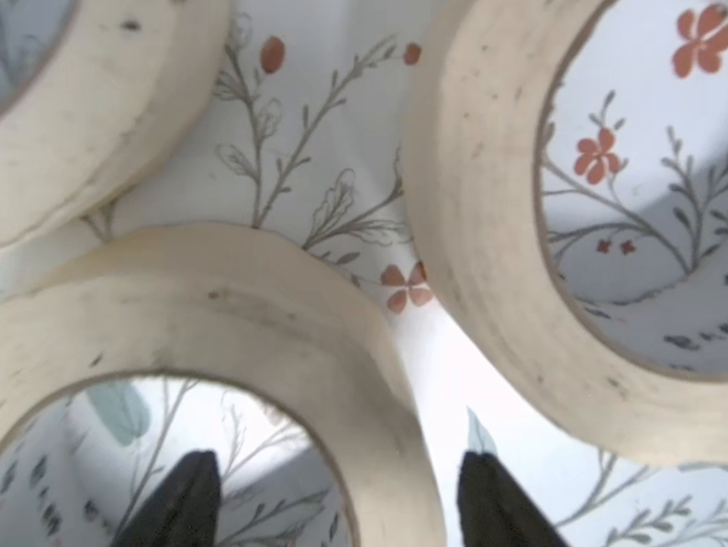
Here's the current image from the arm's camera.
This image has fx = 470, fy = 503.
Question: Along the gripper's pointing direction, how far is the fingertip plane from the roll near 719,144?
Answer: 55mm.

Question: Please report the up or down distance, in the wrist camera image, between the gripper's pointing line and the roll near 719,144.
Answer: Up 48mm.

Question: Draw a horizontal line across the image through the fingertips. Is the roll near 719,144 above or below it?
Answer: Above.

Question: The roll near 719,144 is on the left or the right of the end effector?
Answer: Right.

